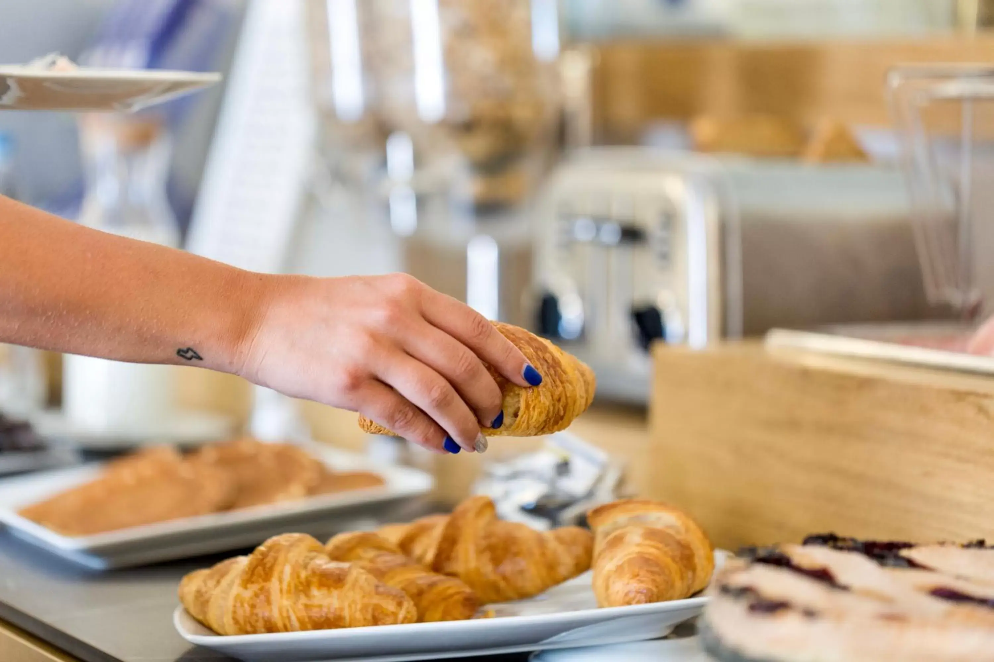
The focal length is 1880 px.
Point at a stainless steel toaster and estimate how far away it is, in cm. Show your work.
Position in the image: (715, 254)
Endpoints: (536, 266), (911, 239)
Apparent size = √((911 - 536)² + (266 - 239)²) = 376 px
Real size ≈ 29.1 cm
Distance from the camera = focal length × real size / apparent size = 1880 × 29.1 / 376 = 145.5 cm
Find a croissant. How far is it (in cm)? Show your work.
Position in the image: (290, 592)
Endpoints: (179, 587), (410, 598)
Apparent size = √((410 - 179)² + (598 - 587)²) = 231 px
Real size ≈ 11.5 cm
Distance from the camera = focal length × real size / apparent size = 1880 × 11.5 / 231 = 93.6 cm
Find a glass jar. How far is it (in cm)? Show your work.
Position in the image: (131, 216)
Endpoints: (116, 431), (128, 118)
Apparent size = √((128 - 116)² + (431 - 118)²) = 313 px
Real size ≈ 27.4 cm
Distance from the camera = focal length × real size / apparent size = 1880 × 27.4 / 313 = 164.6 cm
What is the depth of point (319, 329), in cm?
86.5
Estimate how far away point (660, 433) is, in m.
1.24
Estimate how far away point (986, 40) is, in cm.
153.8
